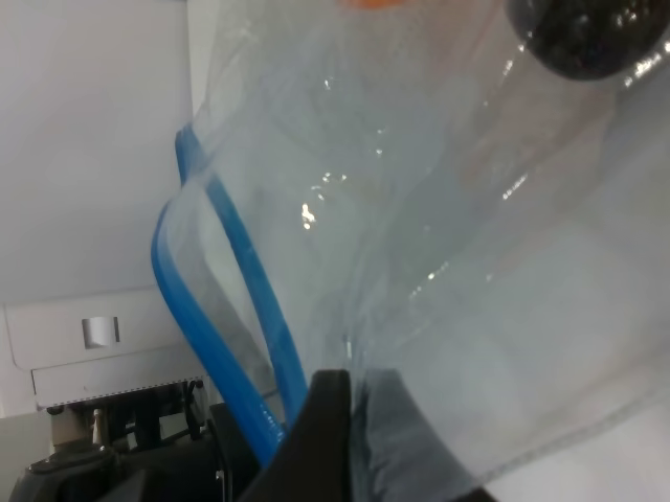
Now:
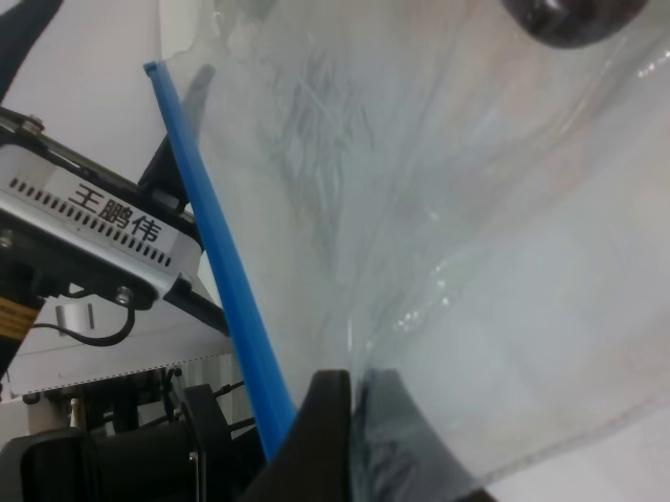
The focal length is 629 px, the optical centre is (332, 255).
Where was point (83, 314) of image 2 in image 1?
[108, 326]
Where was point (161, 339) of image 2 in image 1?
[185, 352]
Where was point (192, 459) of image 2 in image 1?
[218, 478]
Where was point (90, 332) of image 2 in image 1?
[115, 345]
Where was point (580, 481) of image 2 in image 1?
out of view
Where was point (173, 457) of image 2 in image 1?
[198, 475]
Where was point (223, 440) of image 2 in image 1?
[249, 459]
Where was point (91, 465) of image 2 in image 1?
[118, 483]
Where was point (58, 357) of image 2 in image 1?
[83, 369]
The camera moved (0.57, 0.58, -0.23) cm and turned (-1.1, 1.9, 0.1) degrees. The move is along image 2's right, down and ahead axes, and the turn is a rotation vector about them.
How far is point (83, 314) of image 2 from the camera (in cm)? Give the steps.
Same point in image 1: (108, 326)
Lens distortion: small
Corrected for the turn = (108, 326) rotated by (1.1, -1.9, -0.1) degrees = (85, 315)
Parallax in x = 85 - 83 = 2 px, too small to triangulate
Depth by eye: about 161.7 cm
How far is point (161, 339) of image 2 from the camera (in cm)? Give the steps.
Same point in image 1: (185, 352)
Lens distortion: small
Corrected for the turn = (185, 352) rotated by (1.1, -1.9, -0.1) degrees = (163, 341)
Parallax in x = 163 - 161 = 2 px, too small to triangulate
Depth by eye: about 162.7 cm
